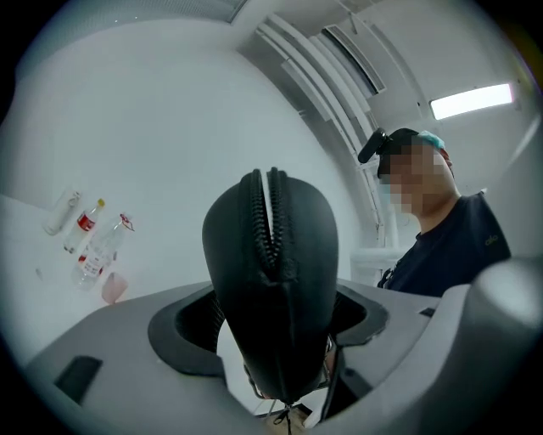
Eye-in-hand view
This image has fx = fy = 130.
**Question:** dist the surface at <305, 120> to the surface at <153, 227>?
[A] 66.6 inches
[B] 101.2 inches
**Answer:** A

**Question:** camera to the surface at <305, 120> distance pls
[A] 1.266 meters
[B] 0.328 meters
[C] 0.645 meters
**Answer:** A

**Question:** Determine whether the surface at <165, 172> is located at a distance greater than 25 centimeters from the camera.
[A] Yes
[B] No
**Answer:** A

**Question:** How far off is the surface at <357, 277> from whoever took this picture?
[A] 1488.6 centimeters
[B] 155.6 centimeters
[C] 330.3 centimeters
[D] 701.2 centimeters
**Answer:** B

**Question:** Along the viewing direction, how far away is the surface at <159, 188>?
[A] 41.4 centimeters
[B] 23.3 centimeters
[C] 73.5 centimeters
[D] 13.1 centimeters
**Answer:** A

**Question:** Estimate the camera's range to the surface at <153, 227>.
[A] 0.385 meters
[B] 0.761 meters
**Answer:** A

